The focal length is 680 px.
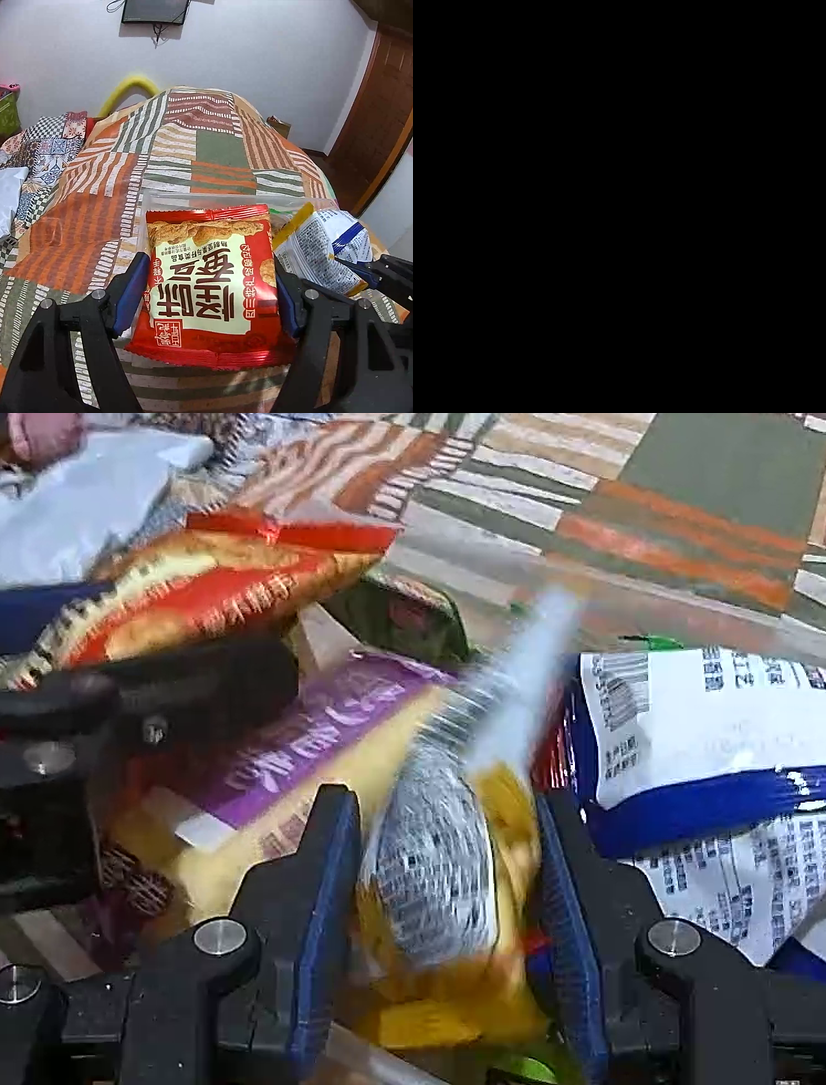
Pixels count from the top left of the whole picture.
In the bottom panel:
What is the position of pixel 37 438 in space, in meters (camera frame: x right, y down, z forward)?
(-0.571, -0.441, 0.836)

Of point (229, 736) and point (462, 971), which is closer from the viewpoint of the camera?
point (462, 971)

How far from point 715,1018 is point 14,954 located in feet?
0.746

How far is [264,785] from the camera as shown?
134 mm

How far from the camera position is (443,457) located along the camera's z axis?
375 mm

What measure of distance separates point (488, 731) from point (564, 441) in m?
0.311

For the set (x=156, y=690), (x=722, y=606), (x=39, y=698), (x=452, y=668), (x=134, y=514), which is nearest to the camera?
(x=39, y=698)

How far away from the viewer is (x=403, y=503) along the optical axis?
0.343 metres

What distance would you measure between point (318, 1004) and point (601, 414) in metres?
0.394

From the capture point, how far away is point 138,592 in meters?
0.130

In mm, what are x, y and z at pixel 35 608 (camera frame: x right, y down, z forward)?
(-99, -33, 158)

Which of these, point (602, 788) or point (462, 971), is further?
point (602, 788)

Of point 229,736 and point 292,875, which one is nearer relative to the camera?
point 292,875

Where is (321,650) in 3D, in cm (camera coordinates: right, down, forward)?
(-2.4, -2.6, 17.9)

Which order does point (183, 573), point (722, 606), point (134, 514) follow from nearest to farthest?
point (183, 573) → point (722, 606) → point (134, 514)

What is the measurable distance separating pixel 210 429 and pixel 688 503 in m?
0.771

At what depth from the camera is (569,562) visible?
30.8 centimetres

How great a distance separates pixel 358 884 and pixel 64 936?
0.157m

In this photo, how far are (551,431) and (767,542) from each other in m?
0.148

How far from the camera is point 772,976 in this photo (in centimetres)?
7.5

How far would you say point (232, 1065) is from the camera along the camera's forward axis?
7.0 cm

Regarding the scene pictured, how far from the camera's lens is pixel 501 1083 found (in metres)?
0.125

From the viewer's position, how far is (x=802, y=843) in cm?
9.7
